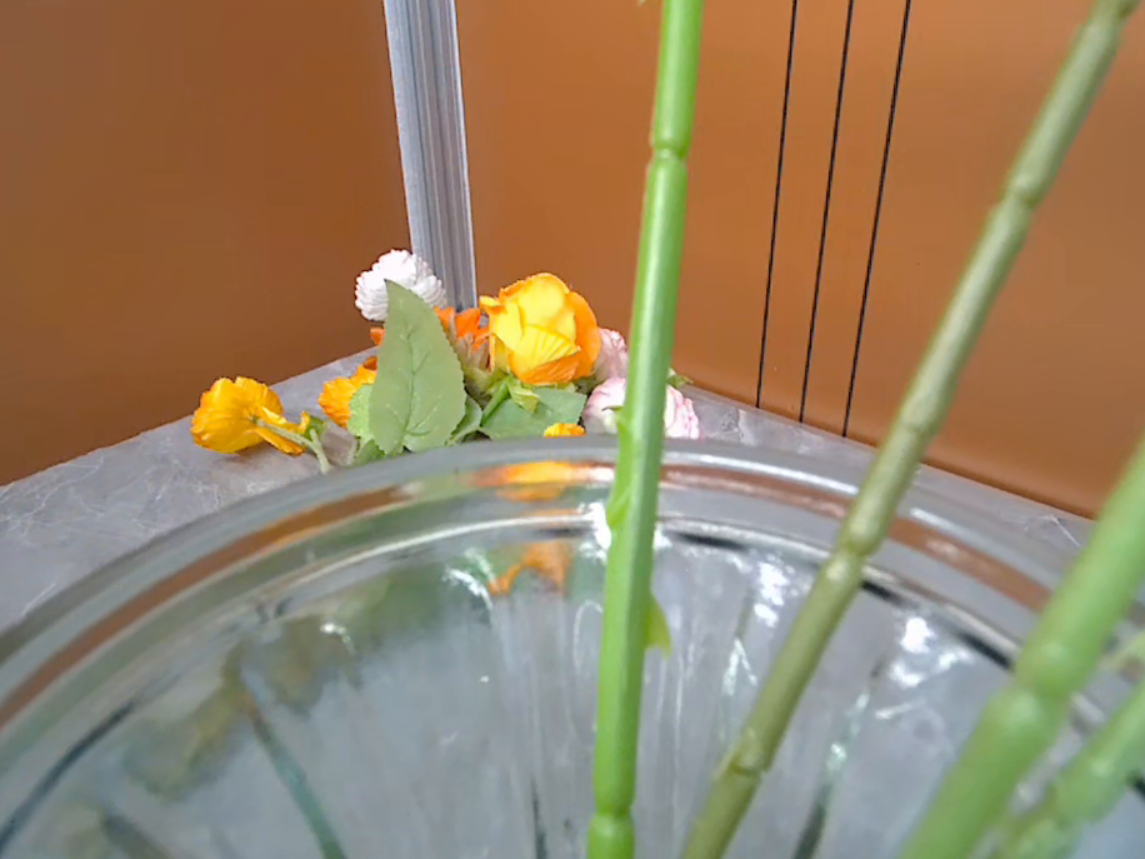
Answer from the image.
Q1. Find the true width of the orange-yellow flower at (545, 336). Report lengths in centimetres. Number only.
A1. 5.9

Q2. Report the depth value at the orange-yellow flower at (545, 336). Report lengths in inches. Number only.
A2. 18.5

